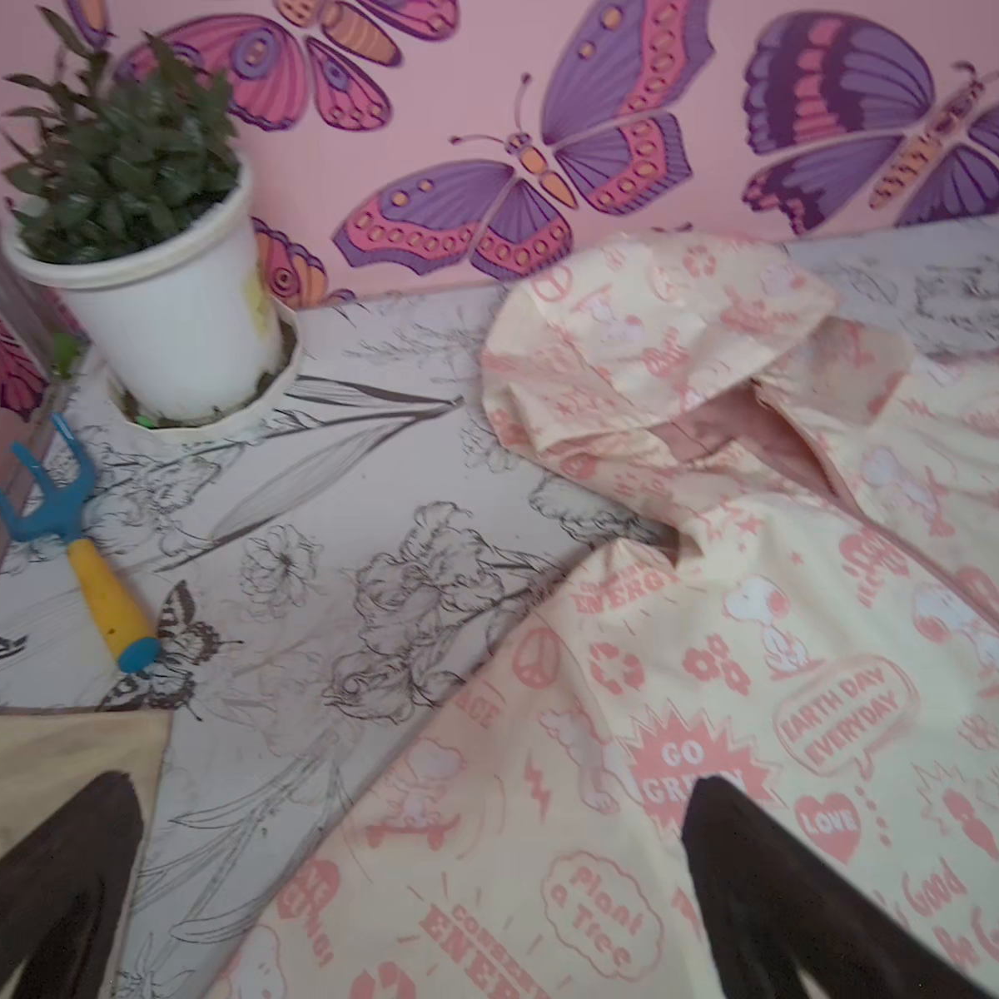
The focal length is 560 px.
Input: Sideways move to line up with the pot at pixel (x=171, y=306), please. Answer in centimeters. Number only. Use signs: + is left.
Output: 15.9
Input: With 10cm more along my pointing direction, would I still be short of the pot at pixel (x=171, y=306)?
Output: yes
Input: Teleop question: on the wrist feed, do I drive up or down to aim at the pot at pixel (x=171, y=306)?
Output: up
